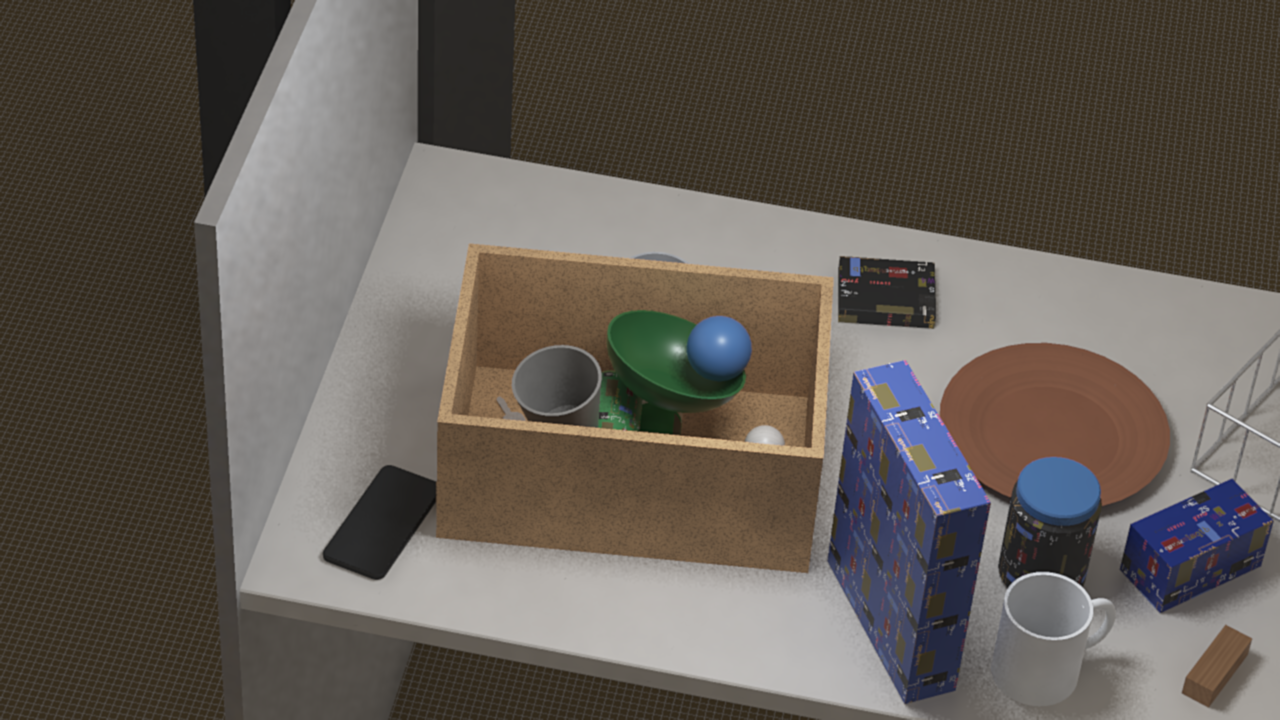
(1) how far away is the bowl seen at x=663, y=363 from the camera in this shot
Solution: ~3.34 metres
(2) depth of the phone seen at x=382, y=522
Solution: ~3.28 metres
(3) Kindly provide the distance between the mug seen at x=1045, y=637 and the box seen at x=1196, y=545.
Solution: ~0.23 metres
